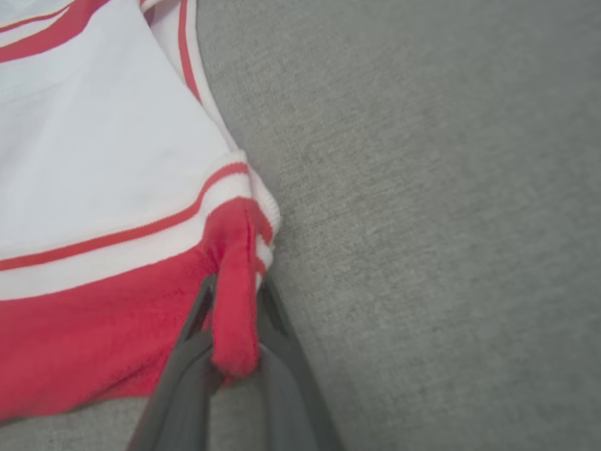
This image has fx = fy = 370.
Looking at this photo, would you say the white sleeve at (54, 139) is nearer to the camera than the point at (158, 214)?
no
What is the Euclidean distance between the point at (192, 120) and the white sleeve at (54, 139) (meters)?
about 0.060 m
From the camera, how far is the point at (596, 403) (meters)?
about 0.078 m
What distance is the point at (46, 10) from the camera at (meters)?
about 0.173 m
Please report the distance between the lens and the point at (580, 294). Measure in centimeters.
about 8.6 cm
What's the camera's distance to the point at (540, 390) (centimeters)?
about 8.0 cm
